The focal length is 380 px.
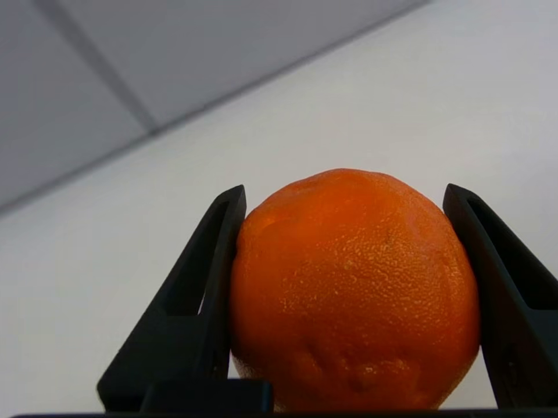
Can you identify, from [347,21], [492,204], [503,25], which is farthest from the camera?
[503,25]

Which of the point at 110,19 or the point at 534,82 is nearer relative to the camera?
the point at 110,19

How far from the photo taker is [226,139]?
324 millimetres

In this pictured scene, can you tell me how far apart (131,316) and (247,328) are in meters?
0.236

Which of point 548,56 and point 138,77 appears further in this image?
point 548,56

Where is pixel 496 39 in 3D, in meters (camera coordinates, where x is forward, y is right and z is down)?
(0.331, 0.205, -0.160)

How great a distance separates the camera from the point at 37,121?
0.845 feet

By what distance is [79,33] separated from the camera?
0.714ft

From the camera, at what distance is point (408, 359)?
0.244 ft

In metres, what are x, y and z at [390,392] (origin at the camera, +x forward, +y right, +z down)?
(0.075, 0.023, 0.038)

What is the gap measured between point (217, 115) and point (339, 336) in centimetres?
28.3

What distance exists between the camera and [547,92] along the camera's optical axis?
0.315 m

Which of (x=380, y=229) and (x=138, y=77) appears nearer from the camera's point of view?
(x=380, y=229)

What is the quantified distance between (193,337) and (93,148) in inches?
10.65

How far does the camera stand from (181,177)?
1.043 ft

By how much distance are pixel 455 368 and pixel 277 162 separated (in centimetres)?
25.1

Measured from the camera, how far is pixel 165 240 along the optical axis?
0.305 meters

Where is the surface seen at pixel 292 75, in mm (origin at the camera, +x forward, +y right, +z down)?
(335, 13, -119)

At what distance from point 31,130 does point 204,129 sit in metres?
0.119

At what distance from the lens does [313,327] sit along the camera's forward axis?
0.077m

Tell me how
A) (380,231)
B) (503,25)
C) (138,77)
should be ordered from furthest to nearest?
(503,25)
(138,77)
(380,231)

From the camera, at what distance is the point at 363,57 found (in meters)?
0.335

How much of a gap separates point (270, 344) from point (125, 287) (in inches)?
9.68
